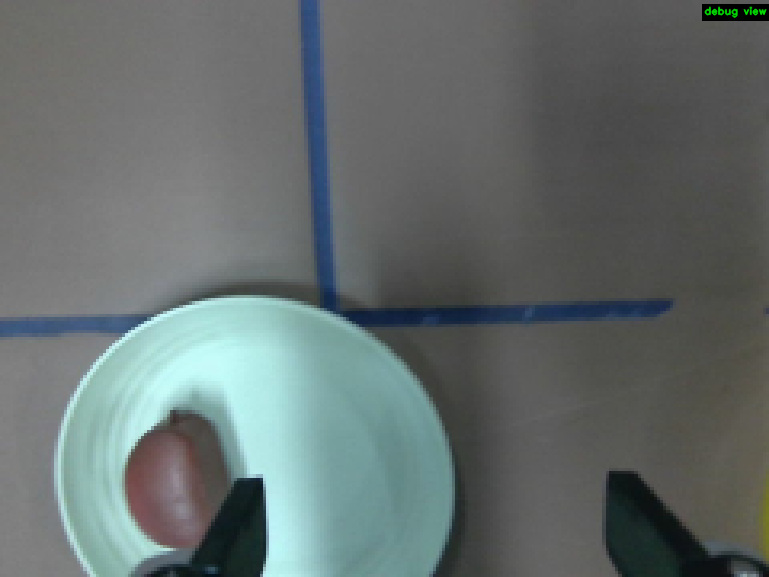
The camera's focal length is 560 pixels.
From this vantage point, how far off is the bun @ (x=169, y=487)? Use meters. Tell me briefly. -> The depth is 0.264 m.
